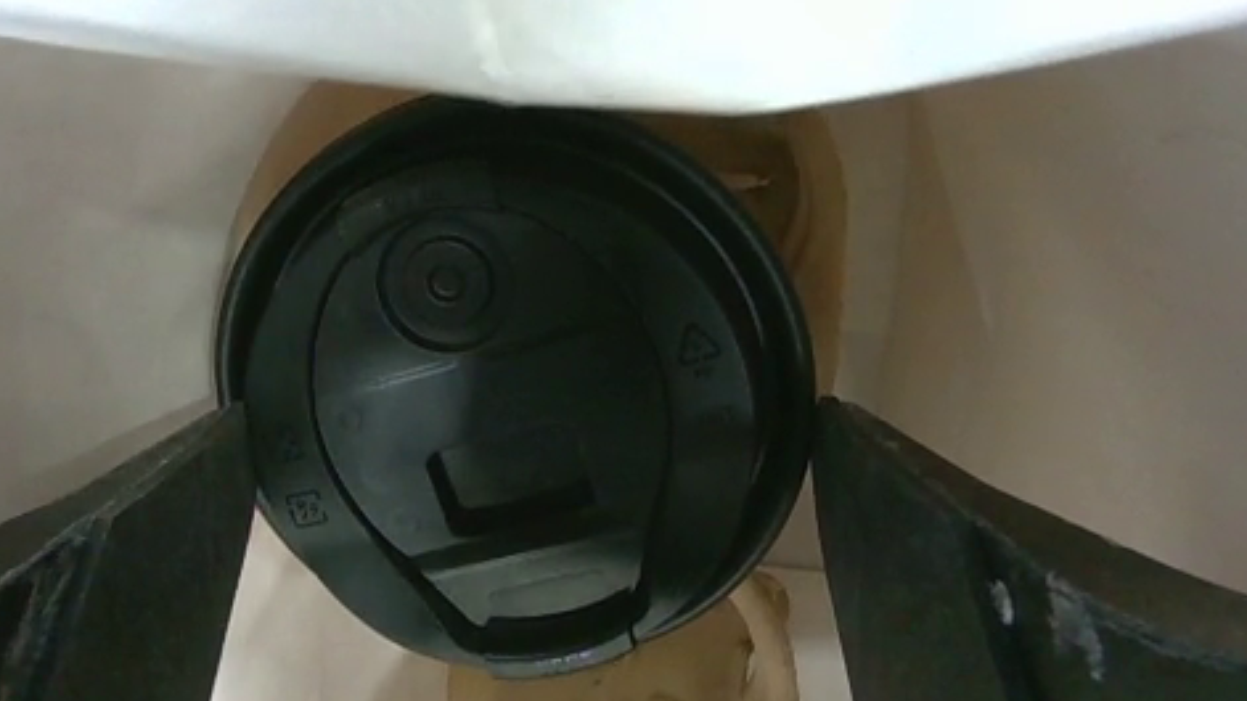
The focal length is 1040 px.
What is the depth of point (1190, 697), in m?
0.063
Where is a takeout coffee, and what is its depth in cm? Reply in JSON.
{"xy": [517, 387], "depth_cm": 14.2}
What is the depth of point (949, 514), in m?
0.100
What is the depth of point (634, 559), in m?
0.145
